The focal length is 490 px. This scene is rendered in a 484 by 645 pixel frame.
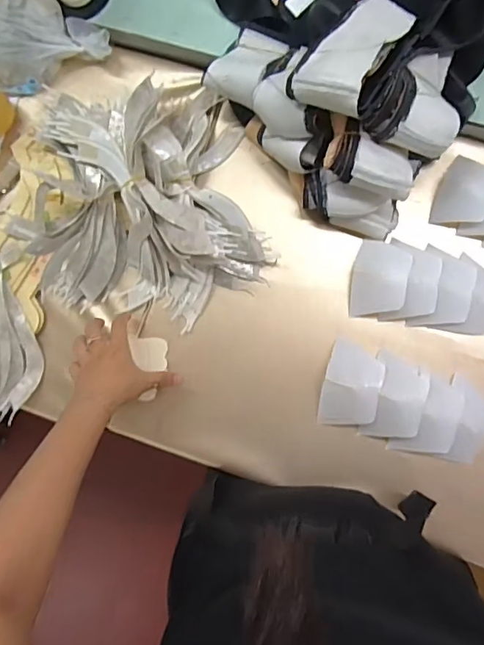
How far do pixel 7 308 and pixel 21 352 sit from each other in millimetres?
61

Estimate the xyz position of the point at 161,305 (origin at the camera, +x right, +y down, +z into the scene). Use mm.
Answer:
(-108, -25, 660)

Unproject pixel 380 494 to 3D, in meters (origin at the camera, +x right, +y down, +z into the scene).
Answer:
(0.176, 0.214, 0.632)

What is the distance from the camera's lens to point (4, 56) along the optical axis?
65.6 cm

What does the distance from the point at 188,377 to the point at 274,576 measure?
0.41 m

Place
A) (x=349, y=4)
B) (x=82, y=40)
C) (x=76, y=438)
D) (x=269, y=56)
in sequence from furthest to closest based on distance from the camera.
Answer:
(x=82, y=40), (x=269, y=56), (x=349, y=4), (x=76, y=438)

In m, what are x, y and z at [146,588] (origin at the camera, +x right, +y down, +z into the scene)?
(-0.097, 0.269, 0.529)

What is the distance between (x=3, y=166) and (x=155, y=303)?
30.2 cm

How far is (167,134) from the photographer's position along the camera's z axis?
25.15 inches

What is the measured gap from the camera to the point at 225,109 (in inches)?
26.24

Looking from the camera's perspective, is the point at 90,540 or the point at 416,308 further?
the point at 416,308

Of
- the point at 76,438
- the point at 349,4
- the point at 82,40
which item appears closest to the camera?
the point at 76,438

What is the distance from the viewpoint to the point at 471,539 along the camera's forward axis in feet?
1.98

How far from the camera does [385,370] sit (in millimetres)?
605

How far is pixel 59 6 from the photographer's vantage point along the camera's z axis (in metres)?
0.65

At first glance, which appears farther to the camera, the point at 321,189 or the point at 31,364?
the point at 31,364

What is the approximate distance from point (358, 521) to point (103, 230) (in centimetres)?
45.7

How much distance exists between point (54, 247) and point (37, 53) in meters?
0.29

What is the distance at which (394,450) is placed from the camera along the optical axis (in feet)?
2.05

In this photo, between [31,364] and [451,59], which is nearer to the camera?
[451,59]

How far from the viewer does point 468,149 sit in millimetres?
628

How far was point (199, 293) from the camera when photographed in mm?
652

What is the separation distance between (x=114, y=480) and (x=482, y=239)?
0.55m
